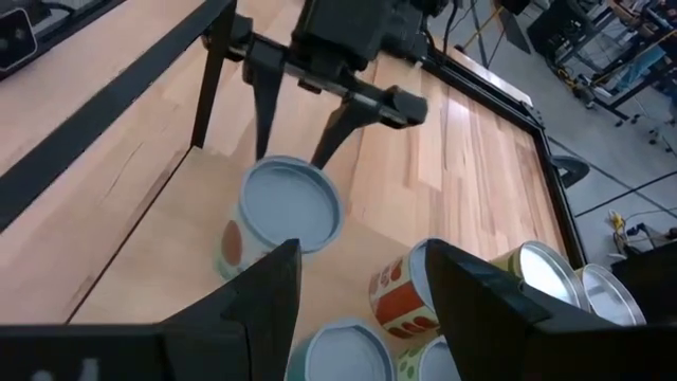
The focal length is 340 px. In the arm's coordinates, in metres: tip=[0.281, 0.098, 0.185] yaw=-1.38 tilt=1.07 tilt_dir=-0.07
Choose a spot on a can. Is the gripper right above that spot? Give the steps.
Can: at (288, 207)
Where the gripper would land: (234, 366)
Error right in the image ≈ -0.003 m
Error up in the image ≈ 0.073 m
Image right, in the arm's axes = (cos(yaw), sin(yaw)) = (cos(-1.38), sin(-1.38)) = (0.190, -0.982)
Image up, in the arm's axes = (-sin(yaw), cos(yaw)) = (0.982, 0.190)
Move = error right · image right + error up · image up = -0.003 · (0.190, -0.982) + 0.073 · (0.982, 0.190) = (0.071, 0.017) m
Target = tip + move = (0.281, 0.098) + (0.071, 0.017) = (0.352, 0.115) m
Length of the move = √(0.071² + 0.017²) = 0.073 m
Lined up (within 0.02 m)? 0.073 ≥ 0.02, so no
